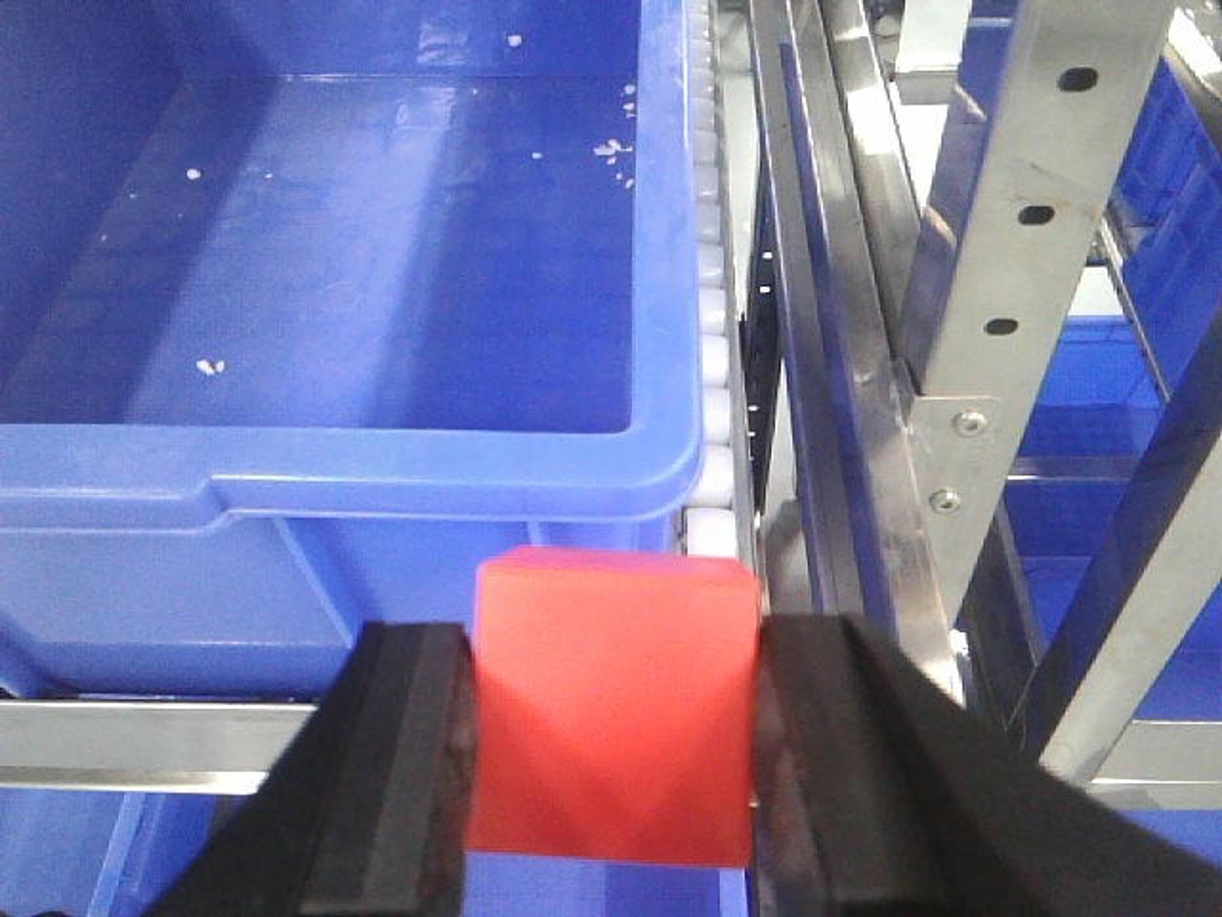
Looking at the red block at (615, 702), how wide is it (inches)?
It measures about 1.3 inches.
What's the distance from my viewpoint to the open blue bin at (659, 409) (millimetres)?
Roughly 242 millimetres from the viewpoint.
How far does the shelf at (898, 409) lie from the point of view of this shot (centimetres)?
Around 42.3 centimetres.
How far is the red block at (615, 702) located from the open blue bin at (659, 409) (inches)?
Estimated: 5.4 inches.
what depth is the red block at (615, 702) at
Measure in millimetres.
Looks like 111 millimetres.
